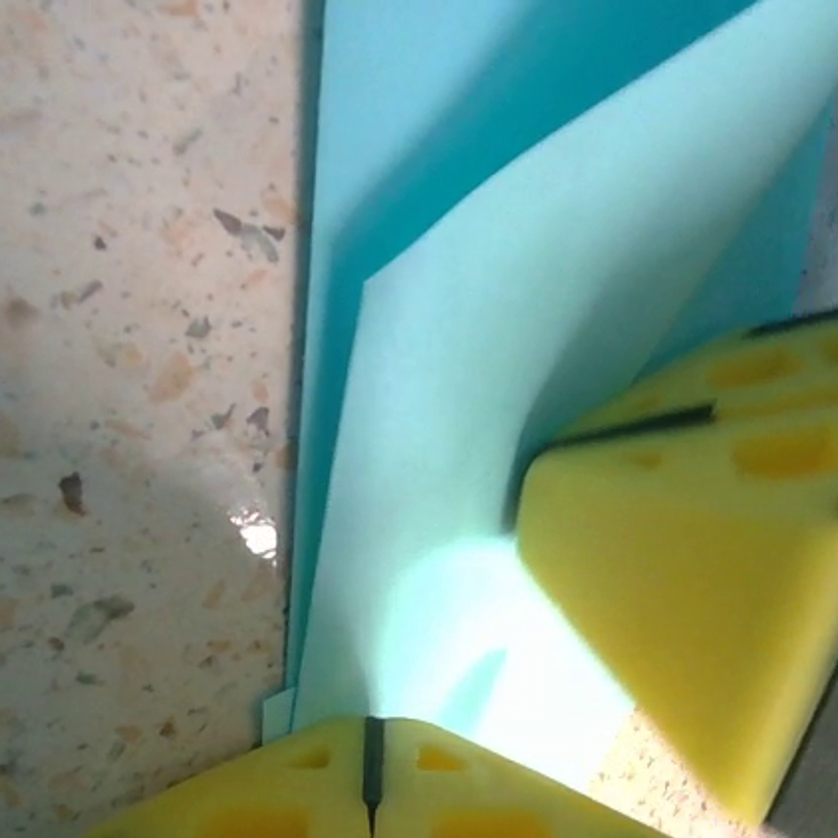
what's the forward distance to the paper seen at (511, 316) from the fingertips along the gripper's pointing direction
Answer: 1.7 centimeters
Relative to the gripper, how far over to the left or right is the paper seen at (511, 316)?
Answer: 1.5 centimeters right
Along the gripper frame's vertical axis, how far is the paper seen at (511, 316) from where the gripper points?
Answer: 5.0 centimeters up
